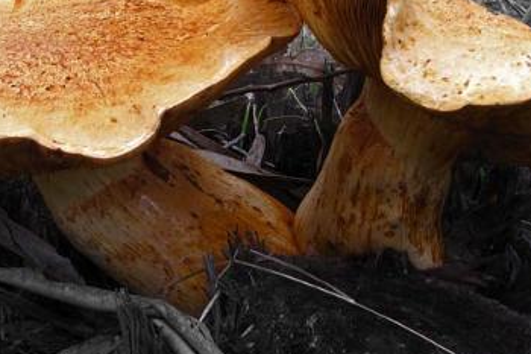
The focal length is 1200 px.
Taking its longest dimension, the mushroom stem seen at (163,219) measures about 9.6 cm.
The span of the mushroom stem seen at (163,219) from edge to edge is 5.9 cm.
